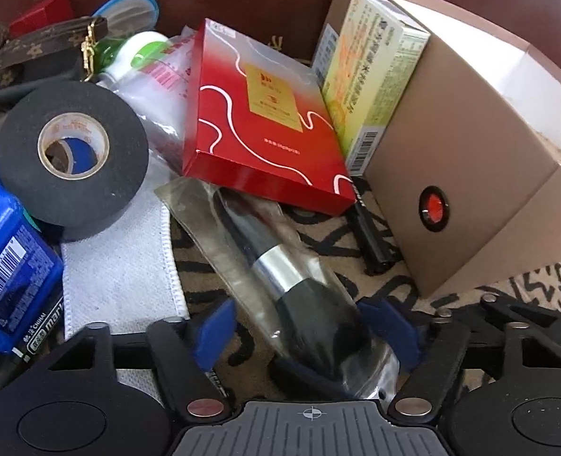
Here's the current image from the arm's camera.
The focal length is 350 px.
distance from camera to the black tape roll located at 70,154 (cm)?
~14.7 cm
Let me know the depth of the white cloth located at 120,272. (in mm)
~144 mm
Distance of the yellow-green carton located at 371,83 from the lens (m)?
~0.196 m
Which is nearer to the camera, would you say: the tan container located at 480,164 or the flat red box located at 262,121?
the tan container
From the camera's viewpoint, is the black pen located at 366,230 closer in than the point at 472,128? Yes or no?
no
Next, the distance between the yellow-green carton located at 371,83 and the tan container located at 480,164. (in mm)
~84 mm
